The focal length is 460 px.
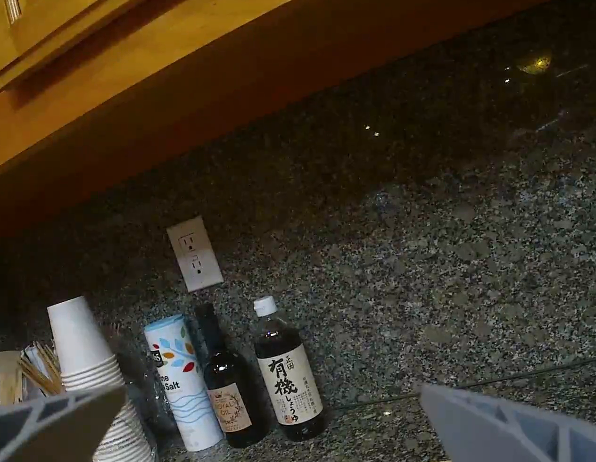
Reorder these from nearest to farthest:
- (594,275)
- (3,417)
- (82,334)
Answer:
(3,417) → (594,275) → (82,334)

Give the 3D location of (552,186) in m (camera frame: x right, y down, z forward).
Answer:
(0.320, -0.058, 0.570)

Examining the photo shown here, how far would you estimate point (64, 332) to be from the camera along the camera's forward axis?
2.105 feet

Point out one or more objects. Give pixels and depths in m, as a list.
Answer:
- stacked paper cups [81, 339]: 0.643 m

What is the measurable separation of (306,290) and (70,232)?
454 mm

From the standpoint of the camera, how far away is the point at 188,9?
390 mm

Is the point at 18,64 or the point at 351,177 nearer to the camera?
the point at 18,64

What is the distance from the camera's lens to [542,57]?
1.828 feet

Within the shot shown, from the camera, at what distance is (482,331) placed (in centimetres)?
61.2

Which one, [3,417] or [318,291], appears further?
[318,291]

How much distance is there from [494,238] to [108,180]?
58.4cm

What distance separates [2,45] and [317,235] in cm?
45.2

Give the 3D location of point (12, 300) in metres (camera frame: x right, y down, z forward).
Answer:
(-0.575, 0.134, 0.855)

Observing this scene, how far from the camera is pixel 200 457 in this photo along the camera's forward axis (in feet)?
2.123

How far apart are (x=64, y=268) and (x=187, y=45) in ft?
1.922

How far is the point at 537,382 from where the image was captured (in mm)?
575

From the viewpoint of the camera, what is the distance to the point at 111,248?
77.6 cm

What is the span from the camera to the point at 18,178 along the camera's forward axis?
542mm
